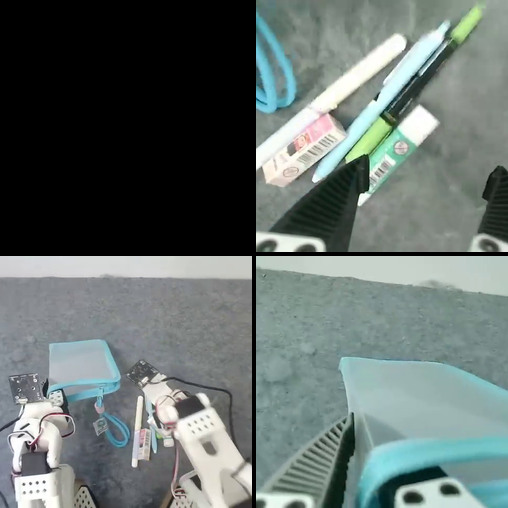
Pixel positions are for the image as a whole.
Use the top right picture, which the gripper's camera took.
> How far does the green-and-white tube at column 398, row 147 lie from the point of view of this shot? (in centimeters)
15.9 cm
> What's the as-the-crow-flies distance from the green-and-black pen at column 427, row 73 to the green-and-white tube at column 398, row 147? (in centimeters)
5.4 cm
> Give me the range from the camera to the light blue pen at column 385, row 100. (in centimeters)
16.0 cm
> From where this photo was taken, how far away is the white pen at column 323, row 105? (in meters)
0.157 m
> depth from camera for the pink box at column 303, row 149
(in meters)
0.153 m
